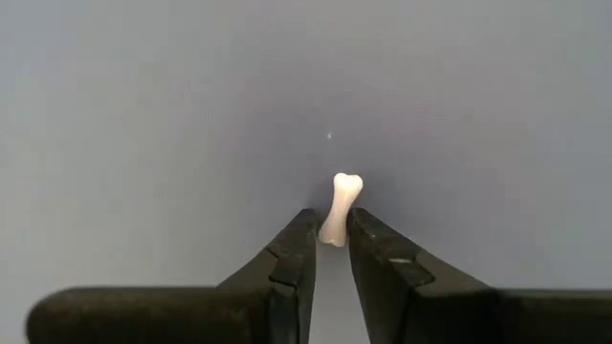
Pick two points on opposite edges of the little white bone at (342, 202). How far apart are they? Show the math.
Actual size ≈ 2.6 cm
Opposite edges: (331, 244), (350, 175)
Size in the image = √((350 − 331)² + (244 − 175)²) = 72 px
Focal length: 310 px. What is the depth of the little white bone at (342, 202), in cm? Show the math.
Distance = focal length × actual size ÷ size in the image = 310 × 2.6 ÷ 72 = 11.2 cm
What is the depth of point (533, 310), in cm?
3.5
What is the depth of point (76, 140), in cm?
10.6
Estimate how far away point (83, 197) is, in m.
0.110
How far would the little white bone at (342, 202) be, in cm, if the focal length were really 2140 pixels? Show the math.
Distance = focal length × actual size ÷ size in the image = 2140 × 2.6 ÷ 72 = 77.3 cm
